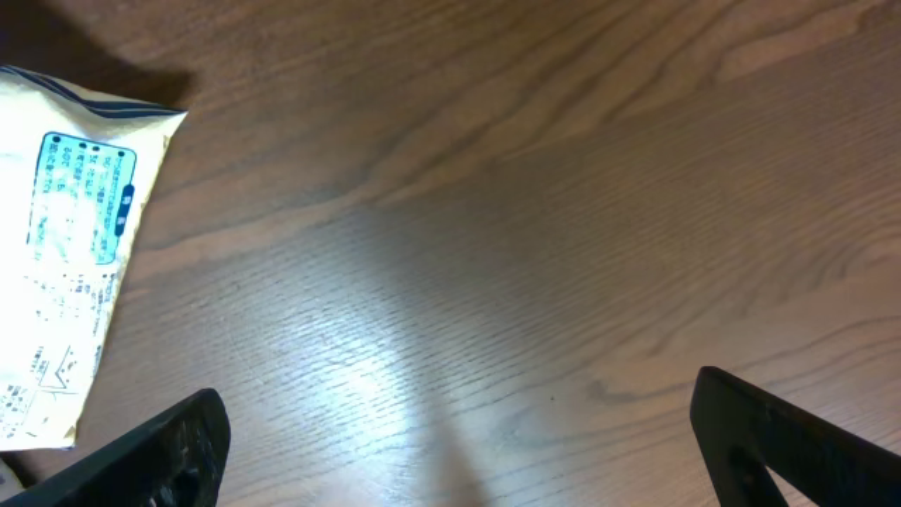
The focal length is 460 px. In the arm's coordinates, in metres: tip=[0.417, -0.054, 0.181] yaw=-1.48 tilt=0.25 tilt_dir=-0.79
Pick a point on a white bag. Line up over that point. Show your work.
White bag: at (62, 266)
Going straight down, the gripper lands at: (388, 227)
Gap right in the image ≈ -0.155 m
Gap up in the image ≈ -0.005 m
Image right, in the arm's axes = (cos(yaw), sin(yaw)) = (cos(-1.48), sin(-1.48)) = (0.091, -0.996)
Image up, in the arm's axes = (-sin(yaw), cos(yaw)) = (0.996, 0.091)
Move = gap right × image right + gap up × image up = -0.155 × (0.091, -0.996) + (-0.005) × (0.996, 0.091) = (-0.019, 0.154) m
Goal = tip + move = (0.417, -0.054) + (-0.019, 0.154) = (0.398, 0.100) m
Distance to move = √((-0.019)² + 0.154²) = 0.155 m
Already lined up (within 0.02 m)? 0.155 ≥ 0.02, so no
